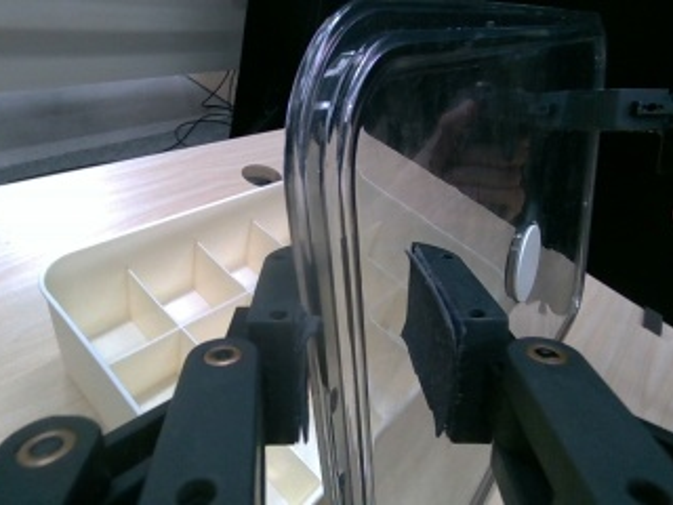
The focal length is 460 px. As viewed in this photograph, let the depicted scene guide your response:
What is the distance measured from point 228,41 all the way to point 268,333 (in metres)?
1.948

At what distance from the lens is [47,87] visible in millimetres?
1364

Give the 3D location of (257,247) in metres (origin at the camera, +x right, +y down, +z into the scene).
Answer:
(-0.068, -0.005, 0.392)

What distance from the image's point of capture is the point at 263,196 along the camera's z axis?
1.253 feet

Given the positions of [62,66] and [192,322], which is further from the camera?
[62,66]

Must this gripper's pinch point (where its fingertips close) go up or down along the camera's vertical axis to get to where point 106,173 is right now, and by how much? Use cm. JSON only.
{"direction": "up", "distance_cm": 8.9}

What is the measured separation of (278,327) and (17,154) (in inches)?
68.60

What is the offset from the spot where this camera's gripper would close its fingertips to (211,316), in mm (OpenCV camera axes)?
(-88, 35, 186)

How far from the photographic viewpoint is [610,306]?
0.550 metres

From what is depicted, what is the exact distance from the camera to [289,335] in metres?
0.076

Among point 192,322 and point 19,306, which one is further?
point 19,306

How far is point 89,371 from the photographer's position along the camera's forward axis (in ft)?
0.796

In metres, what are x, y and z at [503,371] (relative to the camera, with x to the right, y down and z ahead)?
(0.025, 0.018, 0.070)

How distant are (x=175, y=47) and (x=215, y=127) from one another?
436mm

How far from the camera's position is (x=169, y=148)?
5.793 feet

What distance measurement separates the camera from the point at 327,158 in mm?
71

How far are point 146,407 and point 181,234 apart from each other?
0.121 m

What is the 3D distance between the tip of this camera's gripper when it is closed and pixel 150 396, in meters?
0.233

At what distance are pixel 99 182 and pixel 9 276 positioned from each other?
0.145 m

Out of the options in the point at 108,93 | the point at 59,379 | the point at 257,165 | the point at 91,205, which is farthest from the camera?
the point at 108,93

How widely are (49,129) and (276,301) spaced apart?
6.042ft

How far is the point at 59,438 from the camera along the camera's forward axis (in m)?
0.055

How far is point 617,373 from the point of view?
460 mm

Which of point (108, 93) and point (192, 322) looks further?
point (108, 93)

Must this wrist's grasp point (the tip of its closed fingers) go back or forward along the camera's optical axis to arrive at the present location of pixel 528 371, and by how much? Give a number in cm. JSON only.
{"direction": "back", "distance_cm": 4.9}

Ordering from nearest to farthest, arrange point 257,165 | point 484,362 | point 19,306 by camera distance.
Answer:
point 484,362 → point 19,306 → point 257,165

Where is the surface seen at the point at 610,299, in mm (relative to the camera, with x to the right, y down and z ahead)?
(329, 57, 561)
